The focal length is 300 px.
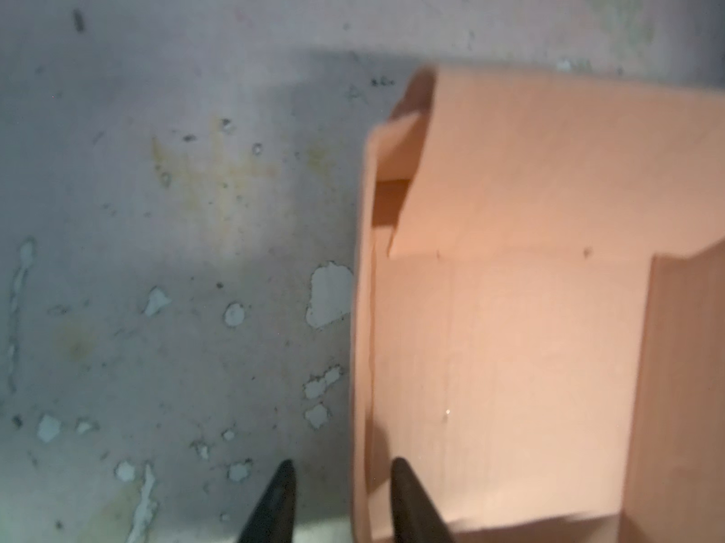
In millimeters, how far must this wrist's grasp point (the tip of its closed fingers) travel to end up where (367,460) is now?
12

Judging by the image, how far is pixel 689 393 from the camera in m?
0.105

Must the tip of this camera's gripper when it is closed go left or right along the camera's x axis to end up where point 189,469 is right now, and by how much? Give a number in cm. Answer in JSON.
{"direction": "left", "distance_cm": 4.9}

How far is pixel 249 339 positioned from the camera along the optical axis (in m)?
0.094

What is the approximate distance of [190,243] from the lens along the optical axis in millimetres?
91

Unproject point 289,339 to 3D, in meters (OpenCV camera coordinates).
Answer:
(-0.024, 0.021, 0.096)

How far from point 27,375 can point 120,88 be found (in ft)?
0.278

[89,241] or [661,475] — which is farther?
[661,475]

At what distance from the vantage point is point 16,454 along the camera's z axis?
0.270 feet

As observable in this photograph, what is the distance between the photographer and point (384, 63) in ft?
0.333

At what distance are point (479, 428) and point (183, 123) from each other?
0.132 meters

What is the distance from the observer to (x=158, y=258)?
90mm

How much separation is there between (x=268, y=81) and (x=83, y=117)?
0.054 metres

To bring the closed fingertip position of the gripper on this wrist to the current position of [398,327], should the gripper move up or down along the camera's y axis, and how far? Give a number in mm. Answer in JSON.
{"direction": "up", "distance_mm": 41}

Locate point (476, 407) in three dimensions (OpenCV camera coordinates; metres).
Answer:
(0.038, 0.044, 0.103)

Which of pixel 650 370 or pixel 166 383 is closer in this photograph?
pixel 166 383

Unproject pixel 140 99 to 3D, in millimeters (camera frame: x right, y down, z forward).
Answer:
(-65, -47, 90)

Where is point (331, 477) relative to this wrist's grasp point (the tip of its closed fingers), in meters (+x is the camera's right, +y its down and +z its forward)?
(-0.003, 0.007, 0.009)

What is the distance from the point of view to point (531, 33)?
11.0cm

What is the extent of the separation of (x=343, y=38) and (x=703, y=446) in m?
0.167

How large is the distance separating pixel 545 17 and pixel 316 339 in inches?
4.86

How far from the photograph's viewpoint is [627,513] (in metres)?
0.111

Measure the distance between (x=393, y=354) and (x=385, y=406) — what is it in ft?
0.054

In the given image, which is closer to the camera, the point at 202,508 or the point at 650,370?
the point at 202,508

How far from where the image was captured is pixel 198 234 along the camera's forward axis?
3.62 inches
